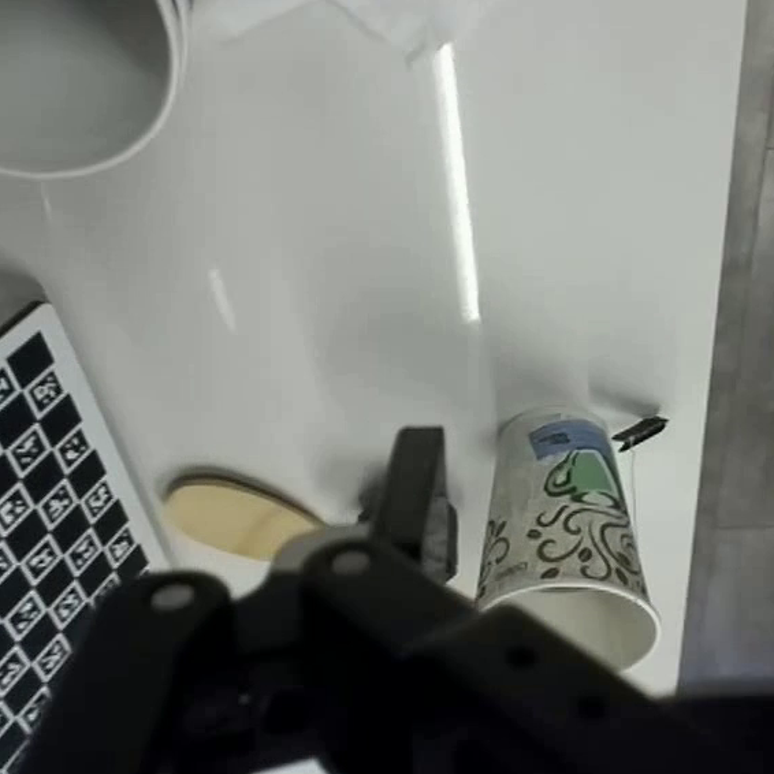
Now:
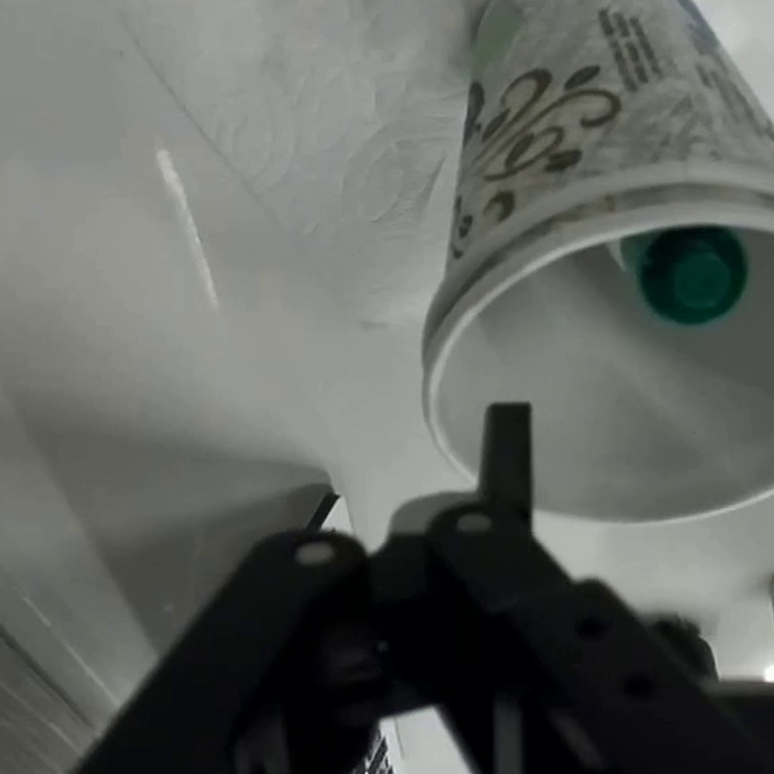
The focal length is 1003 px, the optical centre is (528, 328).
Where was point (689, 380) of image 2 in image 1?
[128, 84]
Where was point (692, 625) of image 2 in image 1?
hidden
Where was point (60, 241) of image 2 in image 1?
out of view
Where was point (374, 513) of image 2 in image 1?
[95, 332]
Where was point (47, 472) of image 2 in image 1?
out of view
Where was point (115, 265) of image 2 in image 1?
out of view
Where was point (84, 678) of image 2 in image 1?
out of view
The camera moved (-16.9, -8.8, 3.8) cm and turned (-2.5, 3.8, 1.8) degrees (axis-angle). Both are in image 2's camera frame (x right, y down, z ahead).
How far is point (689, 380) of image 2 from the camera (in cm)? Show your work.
Same point in image 1: (128, 84)
Lens distortion: small
Corrected for the turn = (128, 84) rotated by (2.5, -3.8, -1.8) degrees = (35, 43)
Disparity in x = 35 - 689 = -654 px
Pixels from centre = 35 - 528 = -493 px
Depth = (focal length · move right - pixels from centre · move ahead) / disparity = (1003 · (-16.9) - (-493) · 3.8) / (-654) = (-16950.7 - (-1873.4)) / (-654) = -15077.3 / (-654) = 23.1 cm
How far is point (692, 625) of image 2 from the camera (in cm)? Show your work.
Same point in image 1: hidden, so can't triangulate
Depth by eye ≈ 51.5 cm
